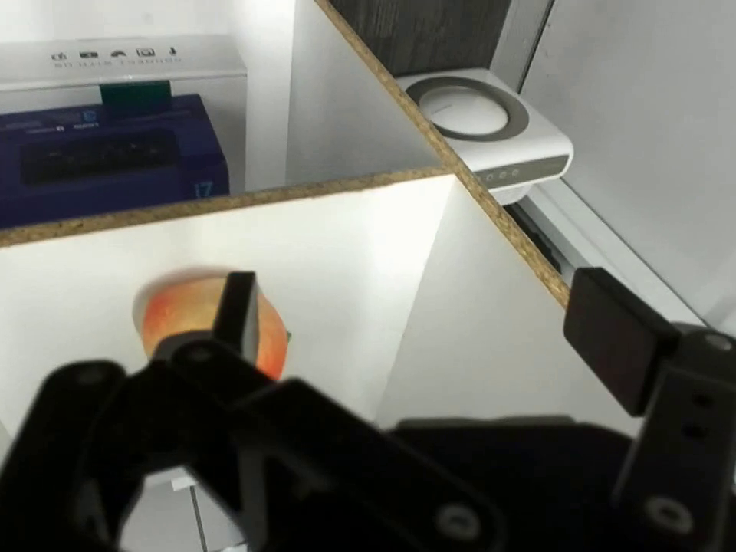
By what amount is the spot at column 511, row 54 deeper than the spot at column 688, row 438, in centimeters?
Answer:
127.7 cm, approximately.
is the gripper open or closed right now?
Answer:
The gripper is open, with its two fingers spread well apart.
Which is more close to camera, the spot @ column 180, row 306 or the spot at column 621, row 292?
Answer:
The spot at column 621, row 292, by the look of it.
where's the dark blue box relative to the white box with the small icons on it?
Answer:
The dark blue box is in front of the white box with the icons.
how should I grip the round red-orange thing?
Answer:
Gently, around its sides.
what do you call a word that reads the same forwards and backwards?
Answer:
It's called a palindrome.
